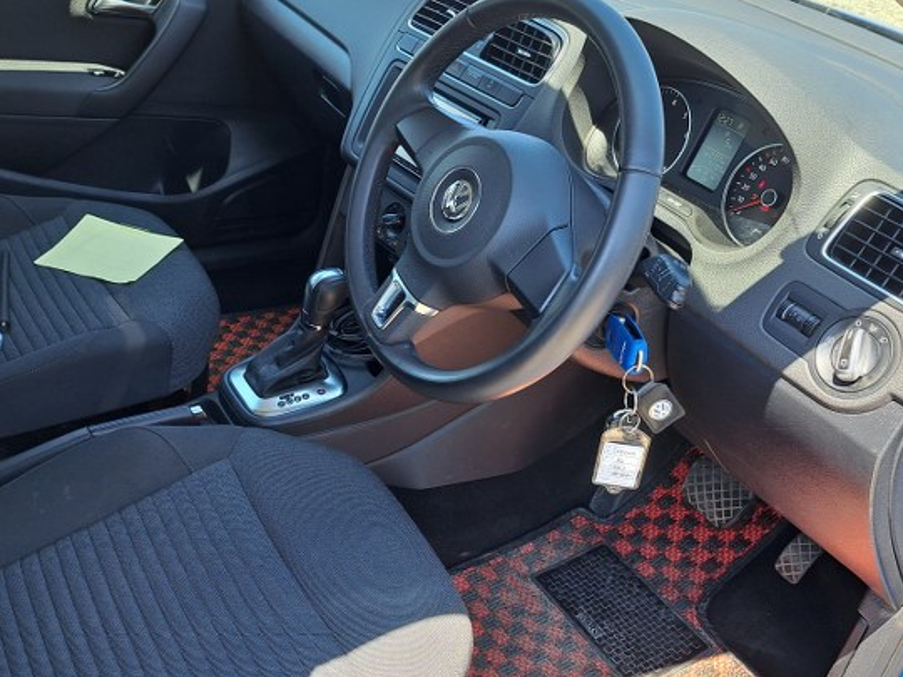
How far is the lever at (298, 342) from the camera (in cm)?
124.1
